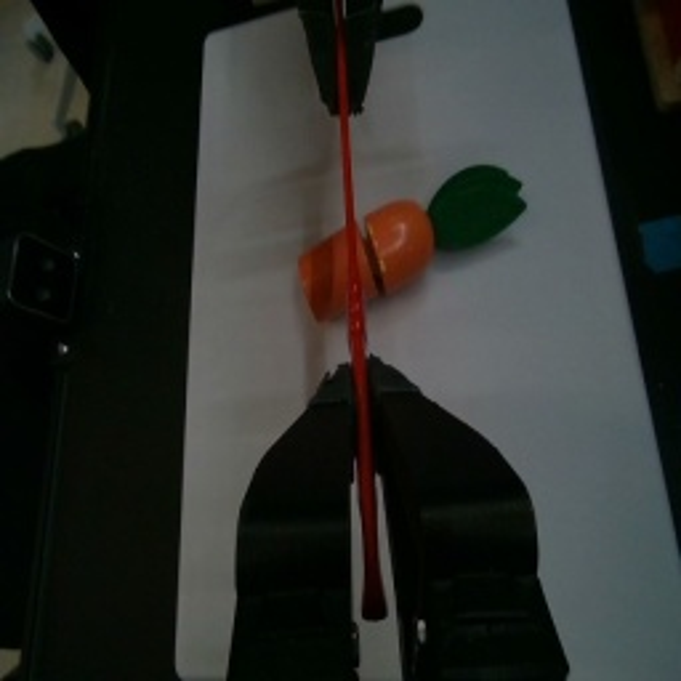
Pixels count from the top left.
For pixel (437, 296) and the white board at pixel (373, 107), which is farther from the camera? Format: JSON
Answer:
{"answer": "white board at pixel (373, 107)"}
